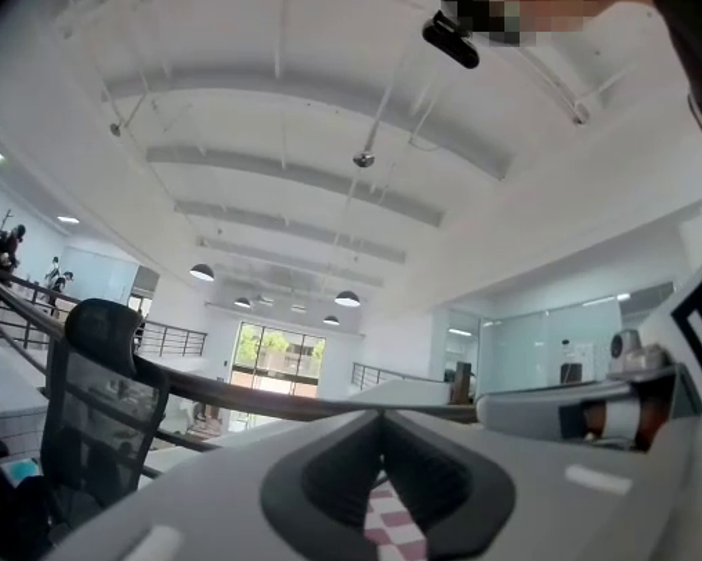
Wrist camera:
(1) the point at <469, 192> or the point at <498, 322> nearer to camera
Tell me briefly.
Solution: The nearer one is the point at <469, 192>.
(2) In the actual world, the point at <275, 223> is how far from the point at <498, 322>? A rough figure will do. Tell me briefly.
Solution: ~17 ft
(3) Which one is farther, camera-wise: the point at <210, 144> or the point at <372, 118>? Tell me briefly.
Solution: That's the point at <210, 144>.
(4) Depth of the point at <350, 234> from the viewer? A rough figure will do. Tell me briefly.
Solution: It's 14 ft away.
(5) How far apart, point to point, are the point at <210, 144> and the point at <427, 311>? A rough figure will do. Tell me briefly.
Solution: I'd say 15 ft.
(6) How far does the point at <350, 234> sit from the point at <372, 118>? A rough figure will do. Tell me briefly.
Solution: About 8 ft.
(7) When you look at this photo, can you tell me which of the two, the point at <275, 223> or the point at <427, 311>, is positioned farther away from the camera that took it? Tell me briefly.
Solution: It's the point at <275, 223>.
